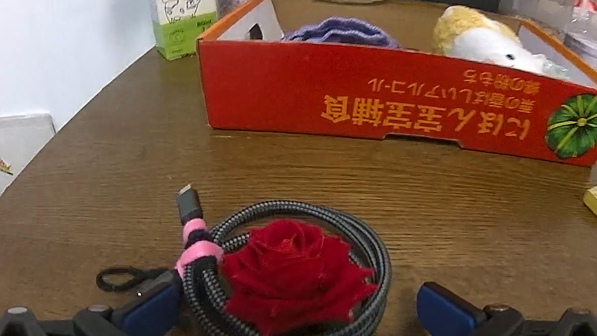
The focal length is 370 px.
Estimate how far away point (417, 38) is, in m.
0.41
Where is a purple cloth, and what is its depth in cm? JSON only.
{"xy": [341, 33], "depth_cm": 27.0}
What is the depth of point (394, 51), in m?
0.22
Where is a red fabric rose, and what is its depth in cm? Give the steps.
Pixel: (296, 276)
Endpoints: (230, 288), (353, 261)
Size in the image = √((353 − 230)² + (288 − 261)²) = 126 px
True size ≈ 4.7 cm
Depth = focal length × true size / size in the image = 370 × 4.7 / 126 = 13.8 cm
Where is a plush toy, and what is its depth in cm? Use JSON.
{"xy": [481, 40], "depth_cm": 24.5}
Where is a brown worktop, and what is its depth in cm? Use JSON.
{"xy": [101, 160], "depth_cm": 25.0}
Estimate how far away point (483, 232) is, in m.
0.19
